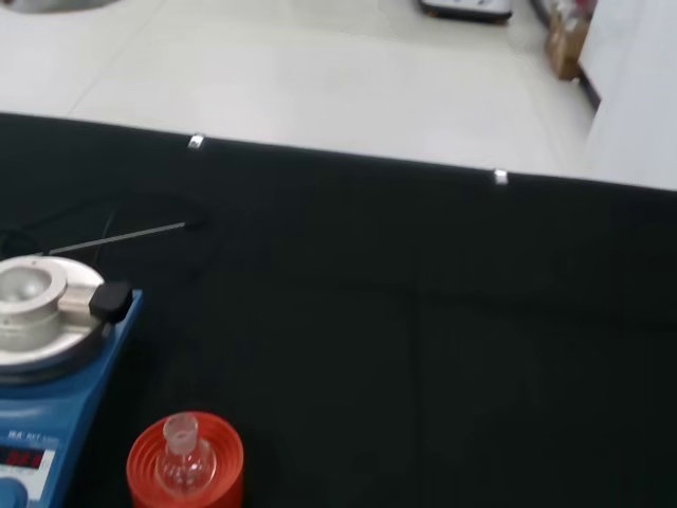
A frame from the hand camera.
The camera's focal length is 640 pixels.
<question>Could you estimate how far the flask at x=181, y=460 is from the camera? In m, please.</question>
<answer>about 0.526 m</answer>
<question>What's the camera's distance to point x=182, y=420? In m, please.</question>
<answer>about 0.518 m</answer>
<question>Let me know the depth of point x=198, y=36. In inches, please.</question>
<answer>about 122.8 in</answer>
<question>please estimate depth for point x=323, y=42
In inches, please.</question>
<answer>about 128.2 in</answer>
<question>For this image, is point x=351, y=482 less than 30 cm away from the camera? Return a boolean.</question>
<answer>false</answer>
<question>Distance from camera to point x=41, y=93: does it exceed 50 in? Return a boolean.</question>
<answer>true</answer>
